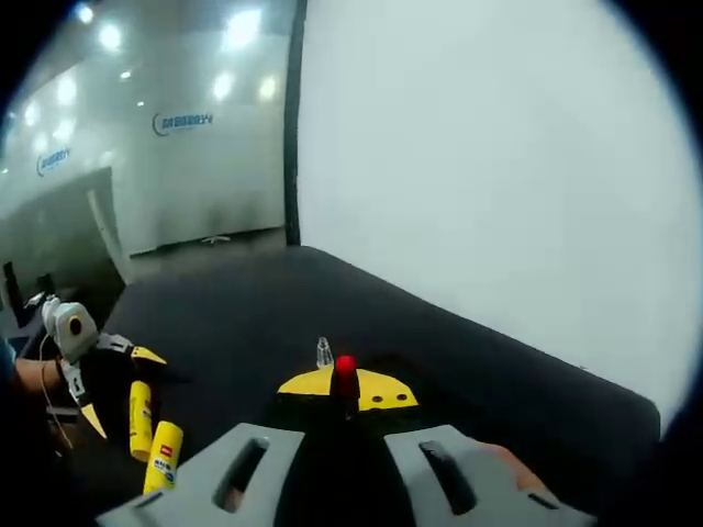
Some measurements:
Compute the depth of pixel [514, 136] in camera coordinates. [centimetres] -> about 25.7cm
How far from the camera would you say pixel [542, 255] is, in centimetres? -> about 26.9cm
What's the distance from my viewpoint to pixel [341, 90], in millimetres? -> about 554mm
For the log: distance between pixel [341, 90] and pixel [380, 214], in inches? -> about 16.1in
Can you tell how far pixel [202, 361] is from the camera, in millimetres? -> about 270mm
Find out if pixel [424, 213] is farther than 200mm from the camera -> yes
